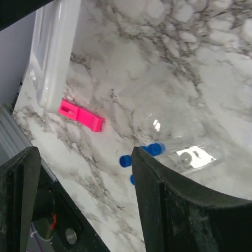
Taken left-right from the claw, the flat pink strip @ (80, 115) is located 0.6 inches to the left.
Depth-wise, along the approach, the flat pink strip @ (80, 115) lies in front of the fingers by 7.6 inches.
